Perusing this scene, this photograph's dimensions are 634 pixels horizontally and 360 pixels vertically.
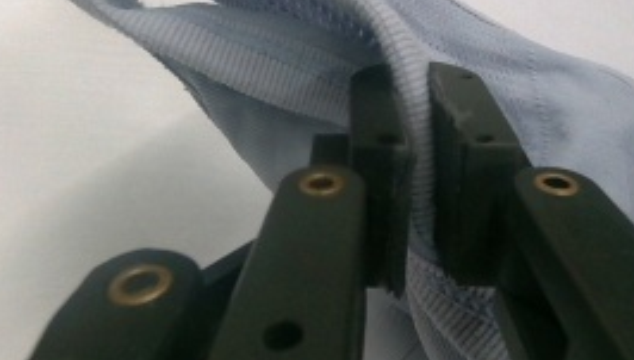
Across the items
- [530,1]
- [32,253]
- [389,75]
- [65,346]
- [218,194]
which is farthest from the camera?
[530,1]

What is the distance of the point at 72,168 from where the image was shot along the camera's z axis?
178 mm

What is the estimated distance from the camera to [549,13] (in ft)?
0.876

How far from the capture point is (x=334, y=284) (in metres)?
0.061

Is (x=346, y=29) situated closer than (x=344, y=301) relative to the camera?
No

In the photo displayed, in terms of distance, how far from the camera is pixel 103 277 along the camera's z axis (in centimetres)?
6.7

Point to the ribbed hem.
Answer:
(411, 127)

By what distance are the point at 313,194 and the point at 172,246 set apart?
10.8 cm

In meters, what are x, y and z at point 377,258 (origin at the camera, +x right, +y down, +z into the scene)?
(0.011, 0.014, 0.090)

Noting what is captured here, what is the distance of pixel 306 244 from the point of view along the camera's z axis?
0.222ft

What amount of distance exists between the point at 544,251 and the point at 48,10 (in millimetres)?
199

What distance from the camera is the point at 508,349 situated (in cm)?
8.4

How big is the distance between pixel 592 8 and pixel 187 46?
25.6 cm

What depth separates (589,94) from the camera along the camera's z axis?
0.756 ft

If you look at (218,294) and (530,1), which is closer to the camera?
(218,294)

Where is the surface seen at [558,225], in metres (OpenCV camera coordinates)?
(0.033, 0.006, 0.067)

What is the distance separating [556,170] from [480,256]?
0.067 ft

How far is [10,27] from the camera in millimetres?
194
